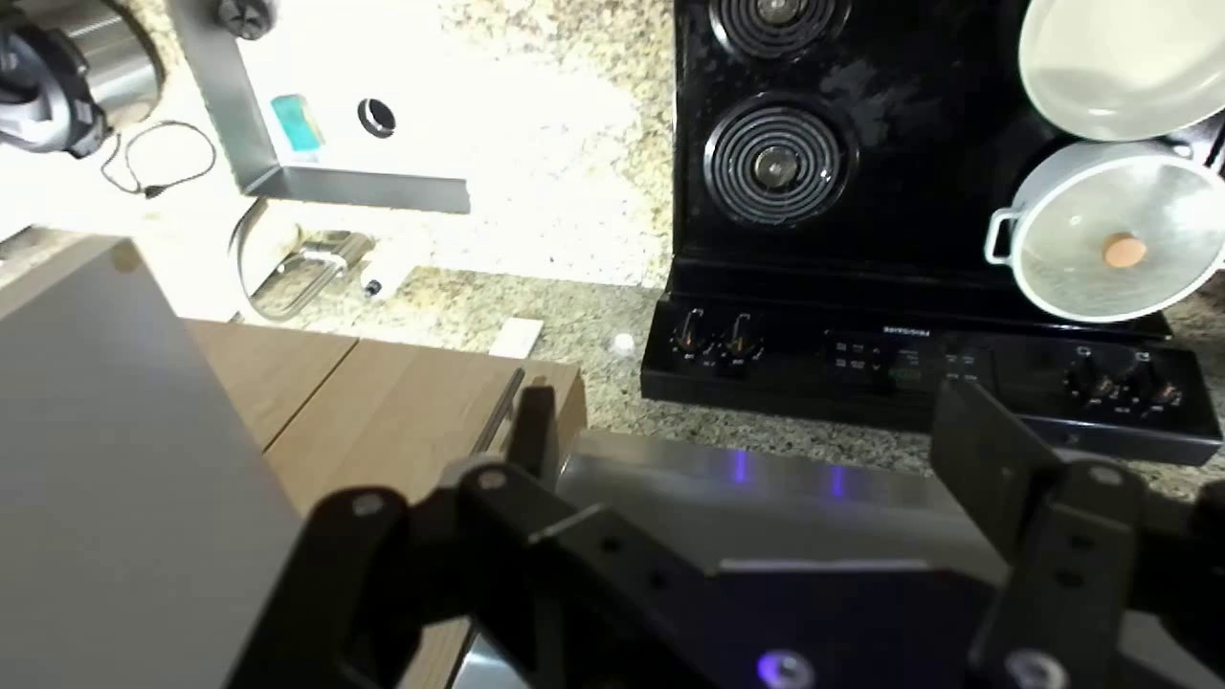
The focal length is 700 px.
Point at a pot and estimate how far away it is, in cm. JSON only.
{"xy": [1116, 237], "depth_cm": 93.1}
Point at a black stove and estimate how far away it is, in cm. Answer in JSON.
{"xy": [865, 135], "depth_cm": 103.4}
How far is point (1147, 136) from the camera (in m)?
0.906
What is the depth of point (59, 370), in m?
0.190
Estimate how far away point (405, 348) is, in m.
0.751
